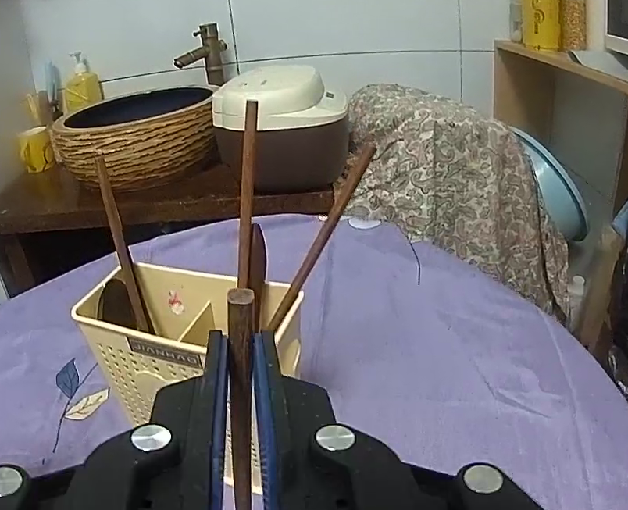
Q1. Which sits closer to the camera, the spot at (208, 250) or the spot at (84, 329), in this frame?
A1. the spot at (84, 329)

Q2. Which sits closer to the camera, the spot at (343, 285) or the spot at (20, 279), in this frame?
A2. the spot at (343, 285)

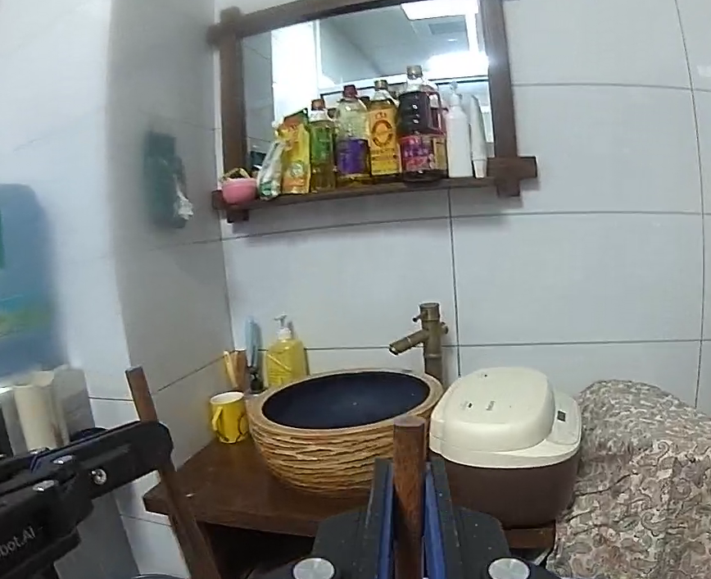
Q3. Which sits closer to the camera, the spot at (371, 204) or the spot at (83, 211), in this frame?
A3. the spot at (83, 211)

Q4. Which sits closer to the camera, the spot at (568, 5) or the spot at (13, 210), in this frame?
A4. the spot at (13, 210)

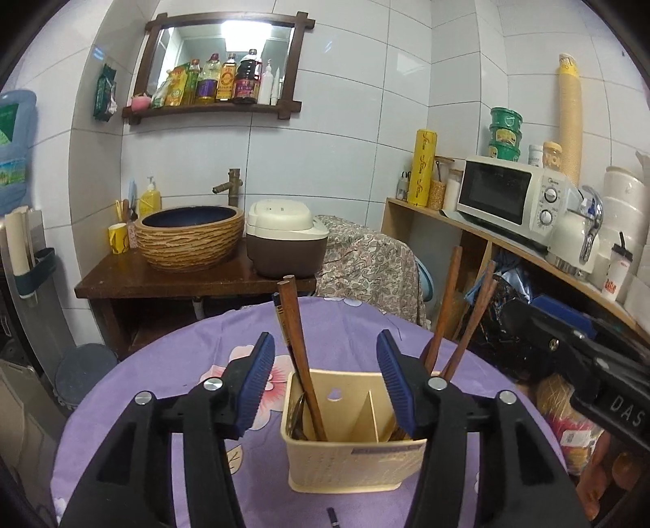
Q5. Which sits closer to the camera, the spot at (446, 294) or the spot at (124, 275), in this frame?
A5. the spot at (446, 294)

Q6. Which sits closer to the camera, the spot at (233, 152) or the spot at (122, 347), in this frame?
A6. the spot at (122, 347)

